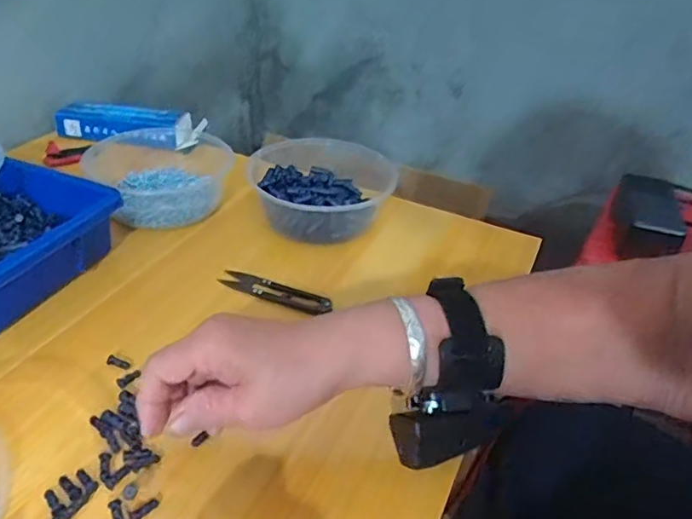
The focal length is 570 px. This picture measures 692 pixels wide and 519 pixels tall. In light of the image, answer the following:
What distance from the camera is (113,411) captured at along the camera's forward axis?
14.19 inches

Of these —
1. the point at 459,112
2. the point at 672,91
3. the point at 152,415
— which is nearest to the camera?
the point at 152,415

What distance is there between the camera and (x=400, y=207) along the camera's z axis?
0.59 meters

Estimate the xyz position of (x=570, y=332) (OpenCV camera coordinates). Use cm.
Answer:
(11.8, 3.9, 31.4)

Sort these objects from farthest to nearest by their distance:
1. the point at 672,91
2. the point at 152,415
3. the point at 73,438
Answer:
the point at 672,91, the point at 73,438, the point at 152,415

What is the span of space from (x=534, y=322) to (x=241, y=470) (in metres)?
0.19

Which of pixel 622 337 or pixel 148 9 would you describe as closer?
pixel 622 337

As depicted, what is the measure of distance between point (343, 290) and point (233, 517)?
0.782ft

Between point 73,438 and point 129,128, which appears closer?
point 73,438

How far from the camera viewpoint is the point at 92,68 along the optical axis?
0.94 metres

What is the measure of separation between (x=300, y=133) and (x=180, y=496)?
0.97 metres

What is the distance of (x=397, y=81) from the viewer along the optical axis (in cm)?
98.3

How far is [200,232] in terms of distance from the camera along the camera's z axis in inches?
21.29

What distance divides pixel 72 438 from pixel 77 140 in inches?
18.19

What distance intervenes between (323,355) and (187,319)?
0.19 metres

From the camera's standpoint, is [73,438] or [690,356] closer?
[690,356]

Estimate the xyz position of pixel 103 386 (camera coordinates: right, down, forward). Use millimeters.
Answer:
(-166, 87, 381)

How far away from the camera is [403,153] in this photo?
1.14 metres

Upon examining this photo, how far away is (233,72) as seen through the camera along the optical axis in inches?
41.60

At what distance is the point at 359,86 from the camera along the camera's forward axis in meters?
1.04

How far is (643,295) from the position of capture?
322 mm

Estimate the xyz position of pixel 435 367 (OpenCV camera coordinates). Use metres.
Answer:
(0.047, 0.058, 0.313)

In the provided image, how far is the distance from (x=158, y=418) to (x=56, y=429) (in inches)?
3.92
